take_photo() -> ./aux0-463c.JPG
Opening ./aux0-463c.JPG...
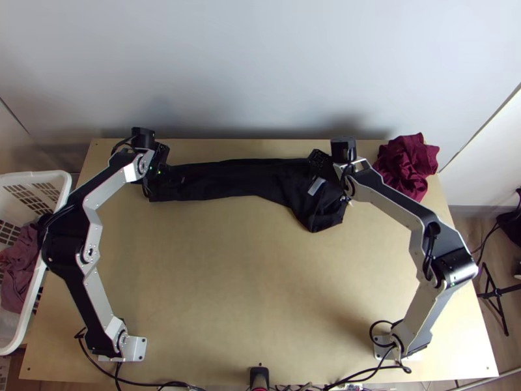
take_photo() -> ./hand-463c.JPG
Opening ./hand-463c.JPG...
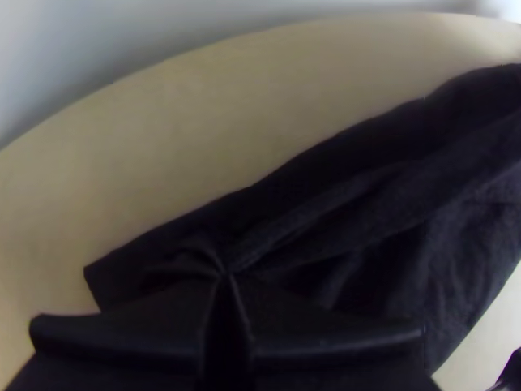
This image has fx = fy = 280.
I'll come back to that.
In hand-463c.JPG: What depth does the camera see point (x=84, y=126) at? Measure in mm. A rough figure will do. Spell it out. One hundred seventy-seven millimetres
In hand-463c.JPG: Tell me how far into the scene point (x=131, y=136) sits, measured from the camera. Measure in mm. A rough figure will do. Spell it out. One hundred seventy-two millimetres
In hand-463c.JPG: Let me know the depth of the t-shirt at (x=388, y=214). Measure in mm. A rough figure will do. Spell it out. One hundred thirty-three millimetres
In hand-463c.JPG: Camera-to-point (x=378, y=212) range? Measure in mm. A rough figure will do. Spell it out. One hundred thirty-three millimetres
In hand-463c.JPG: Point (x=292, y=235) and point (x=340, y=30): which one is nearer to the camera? Point (x=292, y=235)
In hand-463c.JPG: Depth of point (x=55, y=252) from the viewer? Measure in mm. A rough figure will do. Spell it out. One hundred forty-five millimetres
